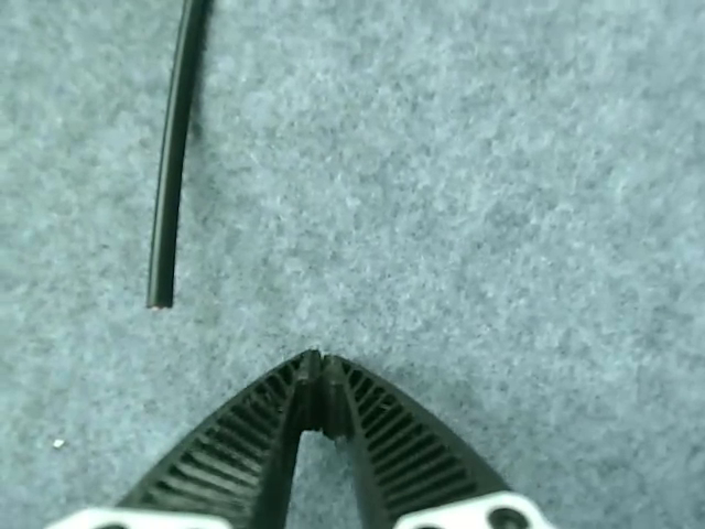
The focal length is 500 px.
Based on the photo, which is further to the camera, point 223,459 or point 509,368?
point 509,368

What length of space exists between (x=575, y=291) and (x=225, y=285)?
92 mm

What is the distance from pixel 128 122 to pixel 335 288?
6.9cm

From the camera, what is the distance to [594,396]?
13.2cm

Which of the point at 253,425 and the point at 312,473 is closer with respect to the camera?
the point at 253,425

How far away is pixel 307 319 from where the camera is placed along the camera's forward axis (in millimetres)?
130

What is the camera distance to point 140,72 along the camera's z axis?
130 millimetres

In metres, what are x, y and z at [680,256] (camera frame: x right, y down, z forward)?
(0.084, -0.002, 0.133)

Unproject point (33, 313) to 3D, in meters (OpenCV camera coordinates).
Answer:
(-0.086, 0.013, 0.129)

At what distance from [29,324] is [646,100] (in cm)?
17.2

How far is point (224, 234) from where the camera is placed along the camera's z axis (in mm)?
130

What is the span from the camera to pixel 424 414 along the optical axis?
0.099 metres

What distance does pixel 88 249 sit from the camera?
0.424 ft

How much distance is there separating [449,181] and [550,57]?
0.138 ft

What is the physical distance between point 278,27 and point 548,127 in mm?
76

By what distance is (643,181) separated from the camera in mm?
132

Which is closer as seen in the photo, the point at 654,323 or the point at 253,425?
the point at 253,425

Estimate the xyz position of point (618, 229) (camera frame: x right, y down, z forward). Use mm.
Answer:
(67, -9, 132)

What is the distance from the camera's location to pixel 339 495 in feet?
0.423

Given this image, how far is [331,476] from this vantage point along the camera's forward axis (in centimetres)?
12.9

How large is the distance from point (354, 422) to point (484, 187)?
0.070 metres
